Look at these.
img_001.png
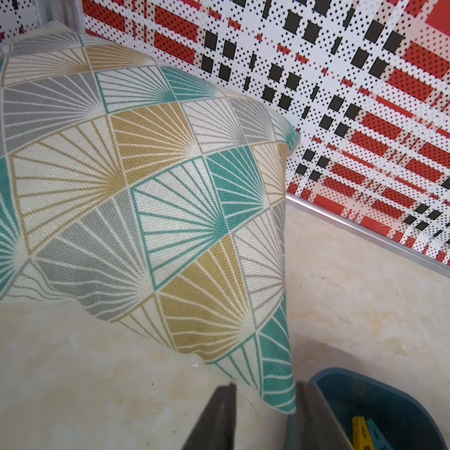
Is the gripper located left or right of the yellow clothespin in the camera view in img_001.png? left
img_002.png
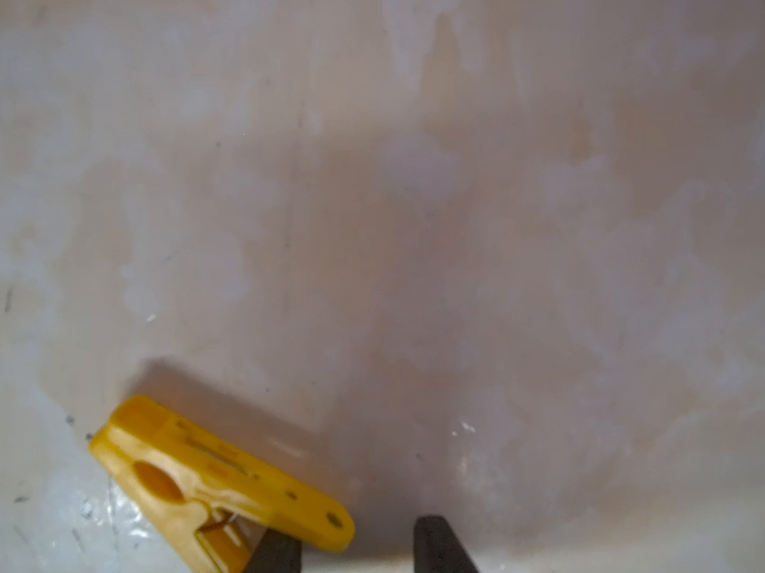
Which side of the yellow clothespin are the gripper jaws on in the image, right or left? right
